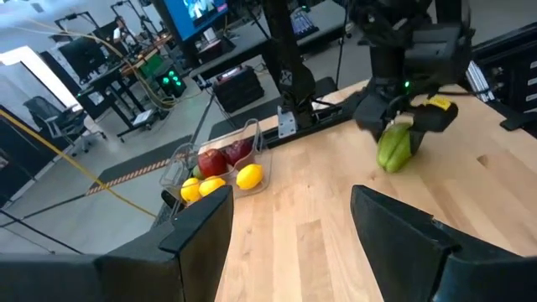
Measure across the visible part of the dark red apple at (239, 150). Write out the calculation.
Real size: about 7.8 cm
Endpoints: (226, 159), (252, 142)
Size in pixels = sqrt((252 - 226)^2 + (159 - 142)^2) = 31 px
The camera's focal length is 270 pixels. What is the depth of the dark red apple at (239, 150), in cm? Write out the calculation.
Depth = focal length * real size / size in pixels = 270 * 7.8 / 31 = 67.9 cm
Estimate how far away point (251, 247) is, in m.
0.52
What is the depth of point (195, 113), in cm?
399.3
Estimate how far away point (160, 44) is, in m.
4.90
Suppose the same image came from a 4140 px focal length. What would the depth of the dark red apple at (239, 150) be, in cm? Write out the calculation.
Depth = focal length * real size / size in pixels = 4140 * 7.8 / 31 = 1041.7 cm
